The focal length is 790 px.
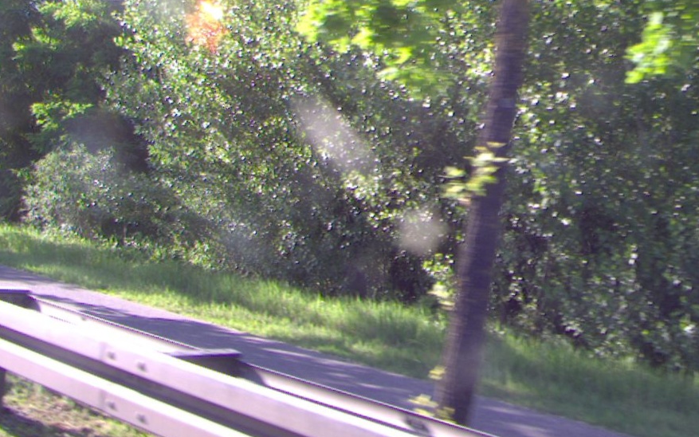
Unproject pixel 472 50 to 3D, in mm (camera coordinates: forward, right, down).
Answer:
(9440, 1488, -1952)

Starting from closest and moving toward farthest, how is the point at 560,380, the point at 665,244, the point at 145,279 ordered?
the point at 560,380 < the point at 665,244 < the point at 145,279

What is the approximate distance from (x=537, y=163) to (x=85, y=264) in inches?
377

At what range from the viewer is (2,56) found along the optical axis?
2749 centimetres

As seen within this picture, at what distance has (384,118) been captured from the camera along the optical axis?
10.0 metres

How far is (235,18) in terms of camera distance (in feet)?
43.5

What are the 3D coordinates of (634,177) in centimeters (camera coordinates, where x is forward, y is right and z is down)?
(881, 332, -48)

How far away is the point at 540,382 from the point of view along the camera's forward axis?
294 inches

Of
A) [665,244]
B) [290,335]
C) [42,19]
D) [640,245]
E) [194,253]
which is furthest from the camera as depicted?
[42,19]

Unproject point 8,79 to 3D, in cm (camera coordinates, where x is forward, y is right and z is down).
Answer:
(2743, -1035, -416)

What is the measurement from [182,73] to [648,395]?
10304 mm

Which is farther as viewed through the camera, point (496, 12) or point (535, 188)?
point (535, 188)

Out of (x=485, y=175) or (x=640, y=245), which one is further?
(x=640, y=245)

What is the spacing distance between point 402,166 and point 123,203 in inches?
284

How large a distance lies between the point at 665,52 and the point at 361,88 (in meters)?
6.02

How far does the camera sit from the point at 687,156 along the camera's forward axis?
27.0ft

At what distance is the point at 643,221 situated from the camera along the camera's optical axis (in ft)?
27.5

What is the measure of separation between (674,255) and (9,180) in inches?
1053

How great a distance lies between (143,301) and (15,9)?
20.2 metres

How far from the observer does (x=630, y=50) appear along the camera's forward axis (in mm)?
4011

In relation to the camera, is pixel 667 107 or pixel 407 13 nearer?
pixel 407 13

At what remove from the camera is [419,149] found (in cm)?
1262

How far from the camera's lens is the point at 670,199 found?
863 cm
